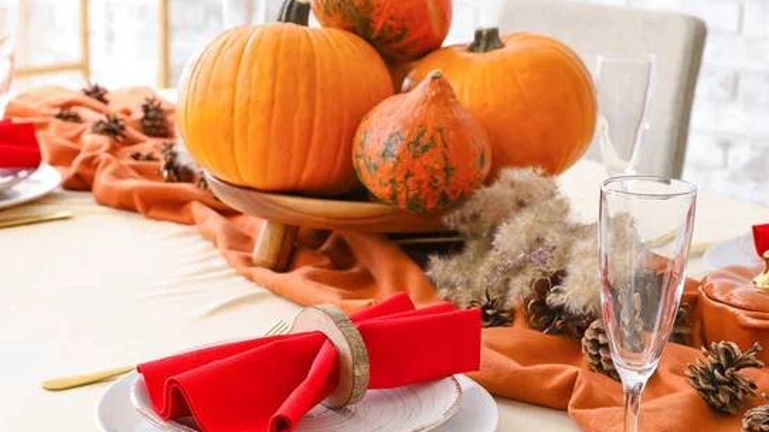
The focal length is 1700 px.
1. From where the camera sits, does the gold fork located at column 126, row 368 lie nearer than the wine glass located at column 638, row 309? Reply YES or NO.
NO
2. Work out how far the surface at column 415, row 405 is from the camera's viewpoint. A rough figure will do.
1.2 meters
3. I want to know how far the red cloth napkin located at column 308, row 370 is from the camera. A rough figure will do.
1.2 meters
